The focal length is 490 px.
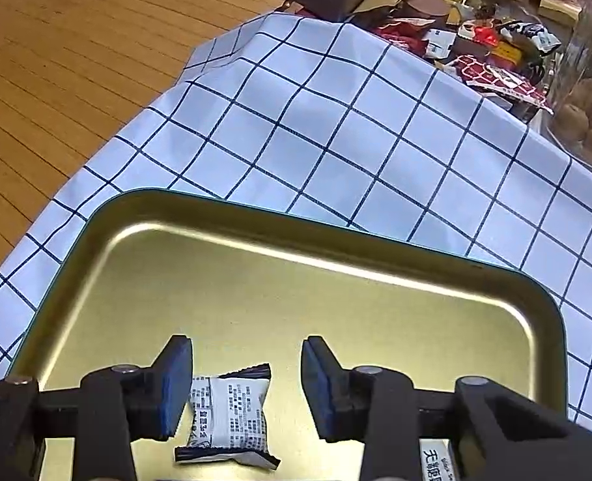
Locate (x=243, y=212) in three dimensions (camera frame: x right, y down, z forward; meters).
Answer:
(-0.033, -0.018, 0.301)

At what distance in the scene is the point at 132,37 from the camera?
0.947 m

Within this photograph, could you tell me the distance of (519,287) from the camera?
29.1 cm

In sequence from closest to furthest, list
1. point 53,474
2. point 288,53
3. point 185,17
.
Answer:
1. point 53,474
2. point 288,53
3. point 185,17

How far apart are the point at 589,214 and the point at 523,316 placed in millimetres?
98

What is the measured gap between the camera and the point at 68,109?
80.9 cm

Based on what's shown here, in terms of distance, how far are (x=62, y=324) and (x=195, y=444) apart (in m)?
0.111

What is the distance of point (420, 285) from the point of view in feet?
1.007

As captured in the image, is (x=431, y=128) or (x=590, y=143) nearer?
(x=431, y=128)

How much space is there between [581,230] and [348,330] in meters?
0.194

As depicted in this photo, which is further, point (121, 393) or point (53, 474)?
point (53, 474)

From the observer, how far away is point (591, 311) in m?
0.307

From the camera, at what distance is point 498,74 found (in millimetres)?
377

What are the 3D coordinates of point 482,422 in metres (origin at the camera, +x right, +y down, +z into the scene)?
(0.034, 0.032, 0.078)

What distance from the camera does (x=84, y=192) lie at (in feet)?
1.082

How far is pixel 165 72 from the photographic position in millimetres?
884

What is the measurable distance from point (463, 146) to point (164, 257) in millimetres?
223

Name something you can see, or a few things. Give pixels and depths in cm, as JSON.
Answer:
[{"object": "white printed packet", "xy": [229, 422], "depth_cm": 22.8}]
